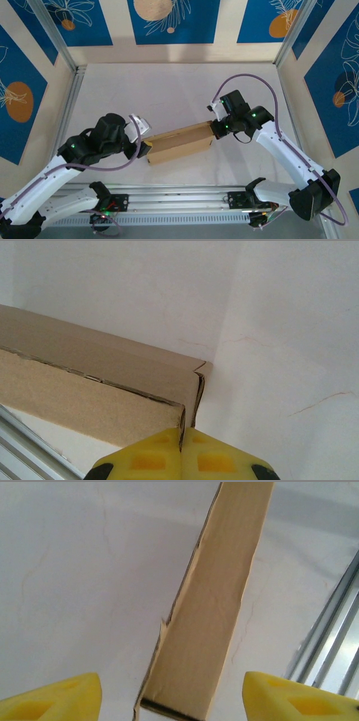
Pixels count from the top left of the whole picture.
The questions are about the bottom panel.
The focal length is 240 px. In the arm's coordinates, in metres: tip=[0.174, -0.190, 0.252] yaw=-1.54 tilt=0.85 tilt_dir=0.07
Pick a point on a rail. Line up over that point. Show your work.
Rail: pixel (330, 638)
Spot straight below the gripper: (178, 689)
Offset right in the image ≈ 0.213 m
Offset up in the image ≈ 0.067 m
Image right, in the arm's axes = (cos(yaw), sin(yaw)) = (cos(-1.54), sin(-1.54)) = (0.031, -1.000)
Image up, in the arm's axes = (-sin(yaw), cos(yaw)) = (1.000, 0.031)
Move = offset right × image right + offset up × image up = 0.213 × (0.031, -1.000) + 0.067 × (1.000, 0.031) = (0.074, -0.211) m
Goal = tip + move = (0.174, -0.190) + (0.074, -0.211) = (0.248, -0.401) m
Distance to move = √(0.074² + (-0.211)²) = 0.224 m
Lined up before the move (within 0.02 m)? 0.224 ≥ 0.02, so no
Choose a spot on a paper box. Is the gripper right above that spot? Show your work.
Paper box: pixel (215, 615)
Spot straight below the gripper: (178, 689)
Offset right in the image ≈ 0.032 m
Offset up in the image ≈ 0.055 m
Image right, in the arm's axes = (cos(yaw), sin(yaw)) = (cos(-1.54), sin(-1.54)) = (0.031, -1.000)
Image up, in the arm's axes = (-sin(yaw), cos(yaw)) = (1.000, 0.031)
Move = offset right × image right + offset up × image up = 0.032 × (0.031, -1.000) + 0.055 × (1.000, 0.031) = (0.056, -0.030) m
Goal = tip + move = (0.174, -0.190) + (0.056, -0.030) = (0.230, -0.220) m
Distance to move = √(0.056² + (-0.030)²) = 0.064 m
Lined up (within 0.02 m)? 0.064 ≥ 0.02, so no
